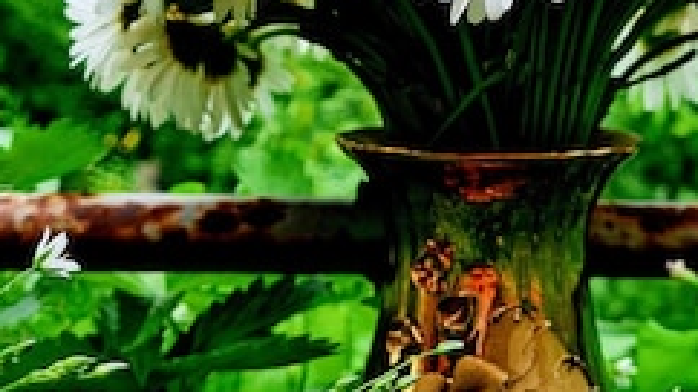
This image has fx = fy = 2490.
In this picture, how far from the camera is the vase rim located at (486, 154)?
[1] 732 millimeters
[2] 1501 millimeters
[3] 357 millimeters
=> 1
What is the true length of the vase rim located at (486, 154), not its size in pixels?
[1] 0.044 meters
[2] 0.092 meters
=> 2
